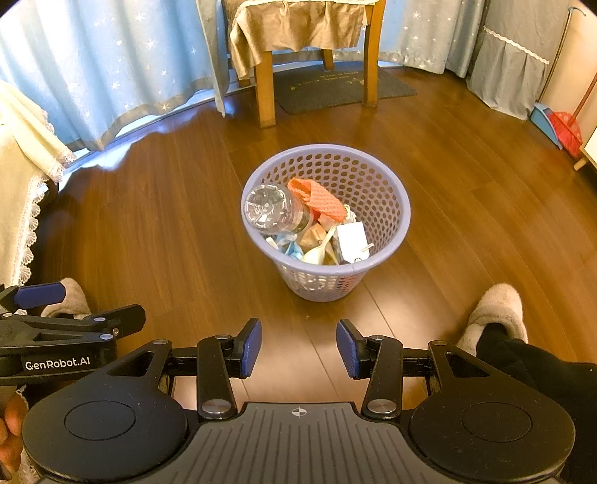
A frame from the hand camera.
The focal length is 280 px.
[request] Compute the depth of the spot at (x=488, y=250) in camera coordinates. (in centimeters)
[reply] About 59.3 cm.
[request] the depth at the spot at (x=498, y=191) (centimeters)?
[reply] 70.8 cm.
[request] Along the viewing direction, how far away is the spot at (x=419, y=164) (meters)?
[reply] Looks like 0.752 m.
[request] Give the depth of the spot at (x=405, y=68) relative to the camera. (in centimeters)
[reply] About 116.8 cm.
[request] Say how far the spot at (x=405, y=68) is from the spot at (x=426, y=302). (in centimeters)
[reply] Straight line: 122.0 cm.
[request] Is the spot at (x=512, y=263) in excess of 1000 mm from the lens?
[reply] Nope
